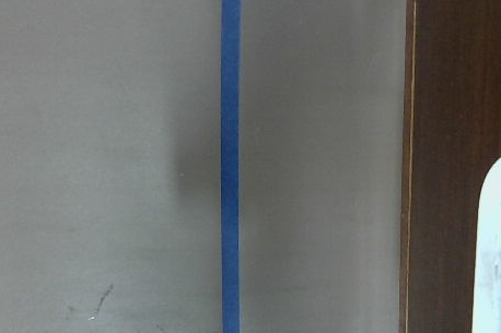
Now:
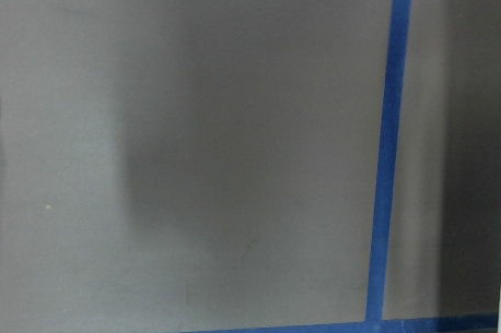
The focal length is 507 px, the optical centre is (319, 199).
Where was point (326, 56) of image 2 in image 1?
[163, 128]
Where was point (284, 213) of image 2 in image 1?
[135, 267]
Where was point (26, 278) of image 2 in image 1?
out of view
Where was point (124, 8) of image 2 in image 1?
out of view
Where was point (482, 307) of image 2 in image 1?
out of view
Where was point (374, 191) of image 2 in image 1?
[221, 244]
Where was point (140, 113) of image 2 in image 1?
out of view
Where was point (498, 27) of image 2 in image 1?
[325, 95]
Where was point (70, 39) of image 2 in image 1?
out of view
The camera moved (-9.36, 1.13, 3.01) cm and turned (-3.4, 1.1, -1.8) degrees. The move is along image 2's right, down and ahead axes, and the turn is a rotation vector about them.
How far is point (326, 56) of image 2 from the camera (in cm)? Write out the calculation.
In image 1: (163, 128)
Lens distortion: small
Without the rotation = (163, 128) rotated by (3.4, -1.1, 1.8) degrees = (153, 91)
Parallax in x = 153 − 326 = -173 px
Pixels from centre = 153 − 319 = -166 px
Depth = (focal length × move right − pixels from centre × move ahead) ÷ parallax = (507 × (-9.36) − (-166) × 3.01) ÷ (-173) = (-4745.52 − (-499.66)) ÷ (-173) = -4245.86 ÷ (-173) = 24.5 cm
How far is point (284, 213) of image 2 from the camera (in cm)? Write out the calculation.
In image 1: (135, 267)
Lens distortion: small
Without the rotation = (135, 267) rotated by (3.4, -1.1, 1.8) degrees = (123, 231)
Parallax in x = 123 − 284 = -161 px
Pixels from centre = 123 − 319 = -196 px
Depth = (focal length × move right − pixels from centre × move ahead) ÷ parallax = (507 × (-9.36) − (-196) × 3.01) ÷ (-161) = (-4745.52 − (-589.96)) ÷ (-161) = -4155.56 ÷ (-161) = 25.8 cm
